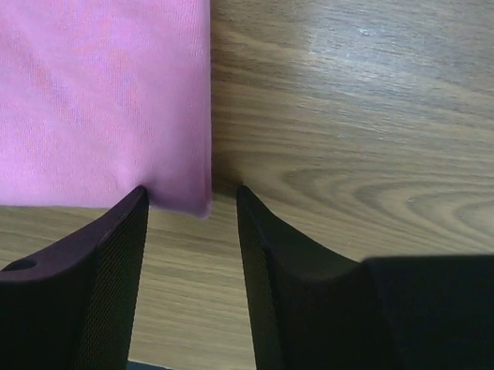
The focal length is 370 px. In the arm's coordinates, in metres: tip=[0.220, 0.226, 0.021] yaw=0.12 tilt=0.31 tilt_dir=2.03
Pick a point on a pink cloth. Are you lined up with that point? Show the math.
Pink cloth: pixel (57, 67)
Spot straight below the gripper: (191, 195)
Error right in the image ~ -0.043 m
Error up in the image ~ 0.054 m
Image right, in the arm's axes = (cos(yaw), sin(yaw)) = (cos(0.12), sin(0.12)) = (0.993, 0.120)
Image up, in the arm's axes = (-sin(yaw), cos(yaw)) = (-0.120, 0.993)
Move = error right * image right + error up * image up = -0.043 * (0.993, 0.120) + 0.054 * (-0.120, 0.993) = (-0.049, 0.048) m
Goal = tip + move = (0.220, 0.226) + (-0.049, 0.048) = (0.171, 0.274) m
Length of the move = sqrt((-0.049)**2 + 0.048**2) = 0.069 m
Lined up (within 0.02 m)? 0.069 >= 0.02, so no
